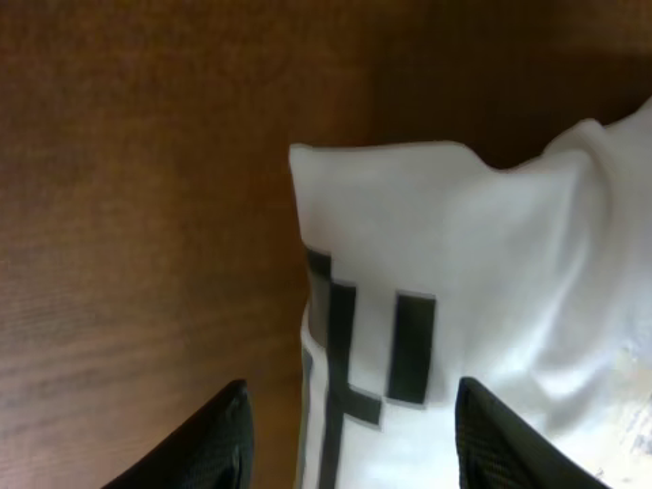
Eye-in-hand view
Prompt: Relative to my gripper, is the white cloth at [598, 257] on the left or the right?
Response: Right.

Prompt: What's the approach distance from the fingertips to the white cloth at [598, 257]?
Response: About 4.5 cm.

